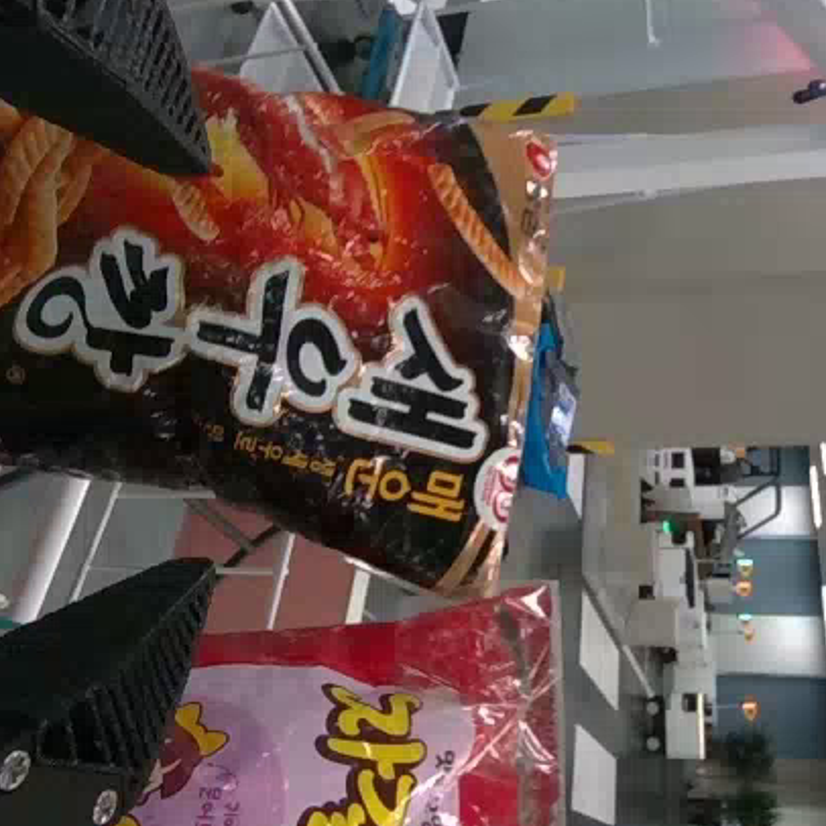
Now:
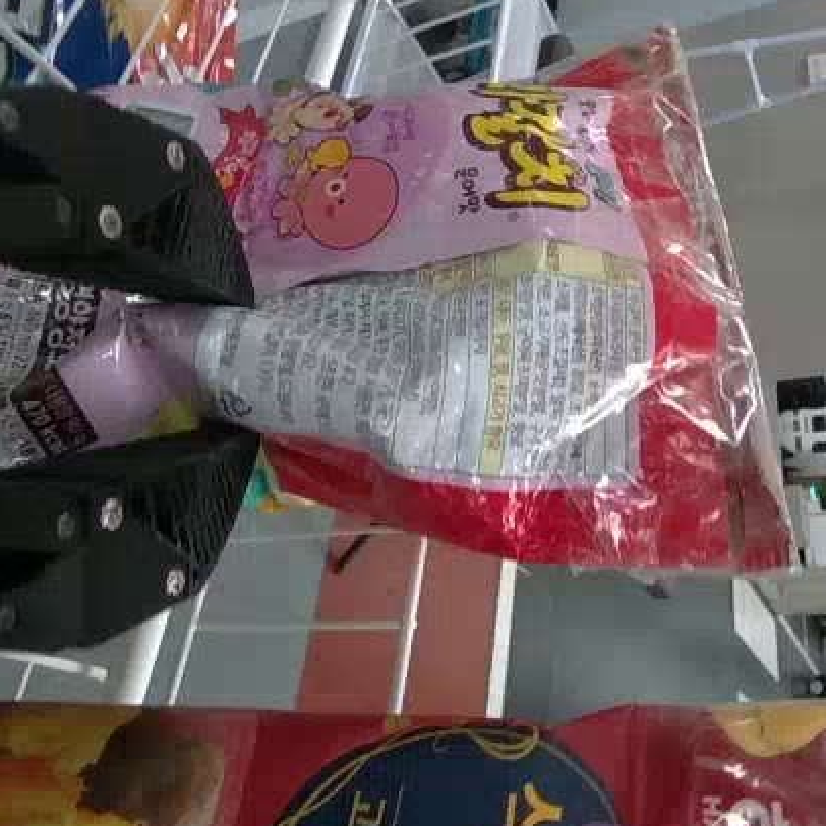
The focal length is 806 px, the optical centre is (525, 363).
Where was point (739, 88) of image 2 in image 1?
hidden
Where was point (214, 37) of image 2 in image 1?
out of view
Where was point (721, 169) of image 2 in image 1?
[604, 249]
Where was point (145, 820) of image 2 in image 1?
out of view
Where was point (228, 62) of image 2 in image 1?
hidden
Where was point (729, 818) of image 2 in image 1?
out of view
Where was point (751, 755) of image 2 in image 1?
out of view
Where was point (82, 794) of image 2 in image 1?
out of view
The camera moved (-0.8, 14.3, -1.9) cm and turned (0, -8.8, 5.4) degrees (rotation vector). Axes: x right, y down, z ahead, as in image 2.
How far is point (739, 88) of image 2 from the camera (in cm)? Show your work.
Match in image 1: hidden, so can't triangulate
Depth: about 177.0 cm
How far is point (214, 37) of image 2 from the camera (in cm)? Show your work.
Match in image 1: out of view, so can't triangulate
Depth: about 33.5 cm
